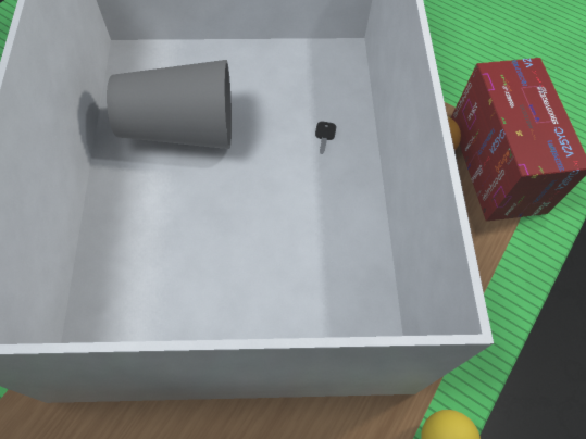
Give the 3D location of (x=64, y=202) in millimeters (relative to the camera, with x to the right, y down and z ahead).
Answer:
(-198, -14, 448)

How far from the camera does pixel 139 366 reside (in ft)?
0.99

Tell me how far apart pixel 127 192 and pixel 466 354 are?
345 mm

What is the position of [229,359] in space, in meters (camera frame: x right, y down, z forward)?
(-0.036, 0.079, 0.291)

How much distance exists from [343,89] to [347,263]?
0.669 ft

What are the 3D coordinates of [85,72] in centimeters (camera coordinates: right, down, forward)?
(-20.3, -14.4, 50.6)

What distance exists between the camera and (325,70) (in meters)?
0.58

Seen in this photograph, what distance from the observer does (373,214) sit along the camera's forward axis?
0.50 meters

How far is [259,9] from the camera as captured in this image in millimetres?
563

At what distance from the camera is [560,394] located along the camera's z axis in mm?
1353

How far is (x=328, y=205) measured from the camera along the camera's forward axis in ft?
1.65

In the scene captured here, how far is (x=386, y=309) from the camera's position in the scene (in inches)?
17.96

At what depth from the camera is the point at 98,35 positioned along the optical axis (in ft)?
1.80

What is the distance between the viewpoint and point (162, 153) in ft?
1.72

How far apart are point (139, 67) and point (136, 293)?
0.865 feet
